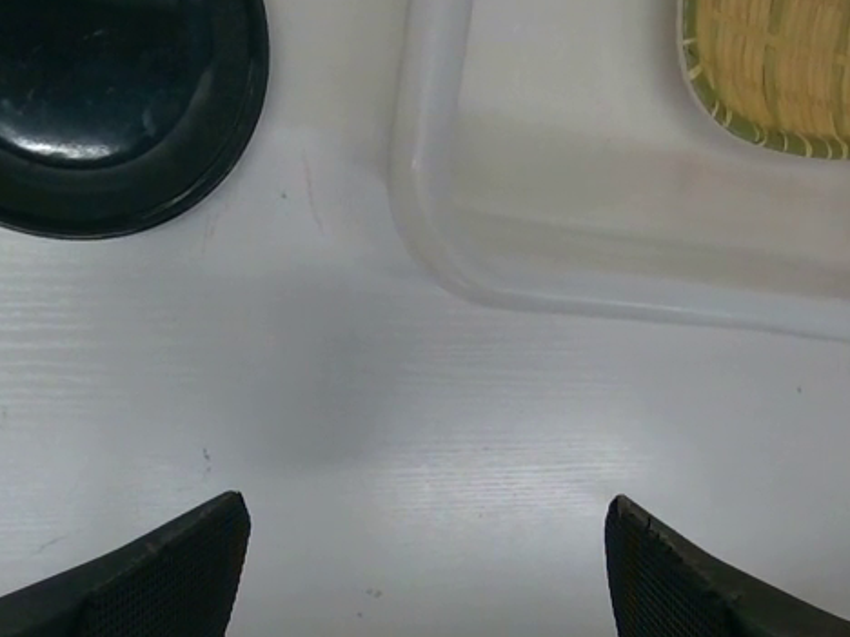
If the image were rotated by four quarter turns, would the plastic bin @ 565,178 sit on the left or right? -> right
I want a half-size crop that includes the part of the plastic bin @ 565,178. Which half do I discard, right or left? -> left
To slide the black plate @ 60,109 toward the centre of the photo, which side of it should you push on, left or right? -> left
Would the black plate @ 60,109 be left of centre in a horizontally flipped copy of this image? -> no
